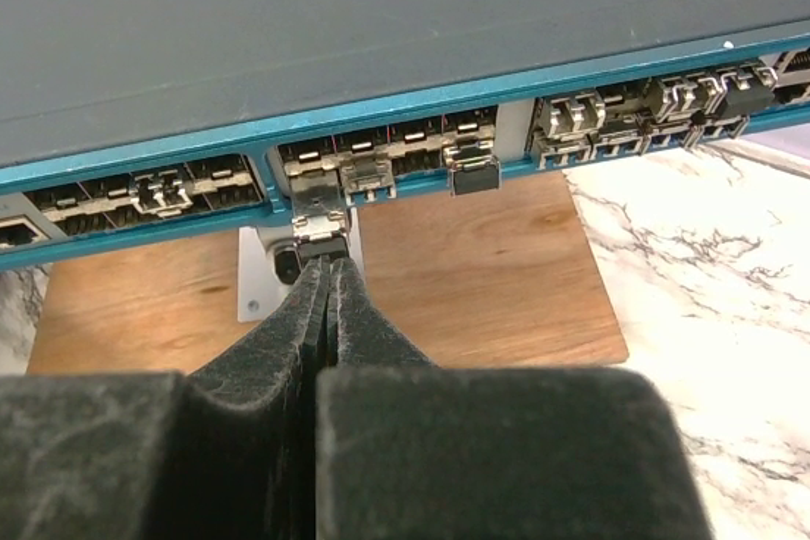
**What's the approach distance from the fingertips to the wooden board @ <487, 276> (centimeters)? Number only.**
14.9

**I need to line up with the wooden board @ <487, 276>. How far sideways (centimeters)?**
10.4 to the right

